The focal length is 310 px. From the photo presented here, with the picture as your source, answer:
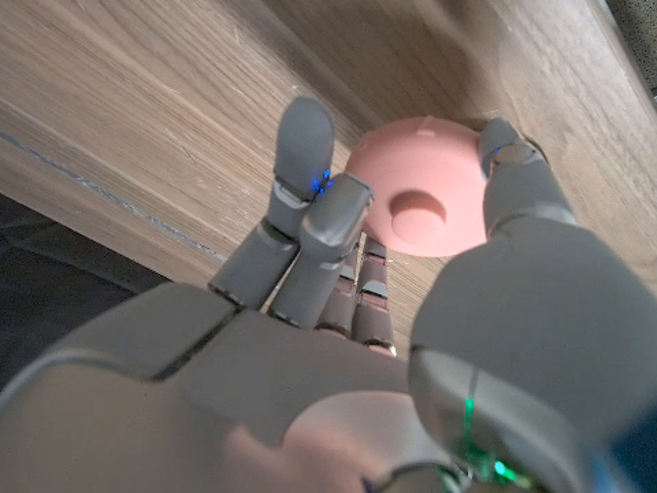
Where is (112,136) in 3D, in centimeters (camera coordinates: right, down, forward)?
(-20.4, -9.7, 32.2)

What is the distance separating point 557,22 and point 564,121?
4.7 centimetres

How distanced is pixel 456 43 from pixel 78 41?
0.259 metres

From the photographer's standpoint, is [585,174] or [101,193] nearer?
[585,174]

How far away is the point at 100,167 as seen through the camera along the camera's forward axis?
386 mm

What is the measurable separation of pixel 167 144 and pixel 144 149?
0.038 m

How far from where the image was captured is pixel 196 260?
1.733 ft

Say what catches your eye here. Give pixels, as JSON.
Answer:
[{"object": "pink ring", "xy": [423, 185]}]

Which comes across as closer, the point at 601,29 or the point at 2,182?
the point at 601,29

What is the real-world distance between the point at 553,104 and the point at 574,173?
4.8 cm

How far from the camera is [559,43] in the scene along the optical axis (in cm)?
13.0

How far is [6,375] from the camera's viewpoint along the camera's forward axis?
1.704 feet

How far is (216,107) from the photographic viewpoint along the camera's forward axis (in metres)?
0.241

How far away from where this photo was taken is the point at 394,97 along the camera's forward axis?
0.180 m

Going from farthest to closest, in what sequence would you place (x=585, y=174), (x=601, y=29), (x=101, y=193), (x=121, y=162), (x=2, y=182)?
(x=2, y=182), (x=101, y=193), (x=121, y=162), (x=585, y=174), (x=601, y=29)

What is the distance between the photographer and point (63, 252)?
609 millimetres

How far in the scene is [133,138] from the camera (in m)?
0.313

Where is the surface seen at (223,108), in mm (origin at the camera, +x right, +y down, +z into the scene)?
(-76, -94, 240)
